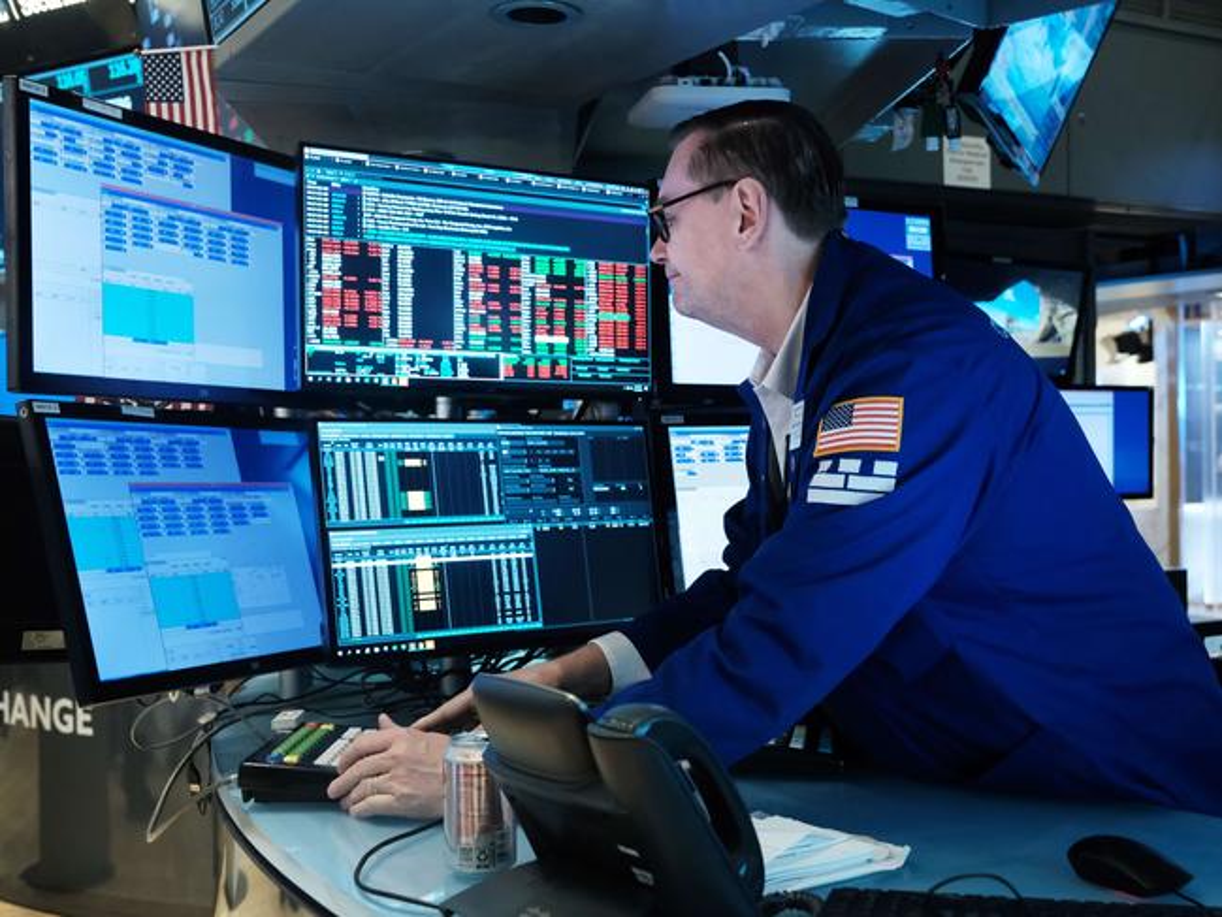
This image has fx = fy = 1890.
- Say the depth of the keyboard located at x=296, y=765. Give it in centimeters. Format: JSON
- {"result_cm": 183.1}
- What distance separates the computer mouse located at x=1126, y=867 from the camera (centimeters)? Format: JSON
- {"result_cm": 156.9}
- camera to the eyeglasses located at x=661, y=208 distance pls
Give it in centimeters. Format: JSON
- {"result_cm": 219.1}
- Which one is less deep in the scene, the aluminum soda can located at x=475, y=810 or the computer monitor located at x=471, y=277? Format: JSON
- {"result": "aluminum soda can"}
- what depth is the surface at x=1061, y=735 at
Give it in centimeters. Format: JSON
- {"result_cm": 185.8}
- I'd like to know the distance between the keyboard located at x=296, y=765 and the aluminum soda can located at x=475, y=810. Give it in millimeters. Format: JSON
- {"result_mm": 259}
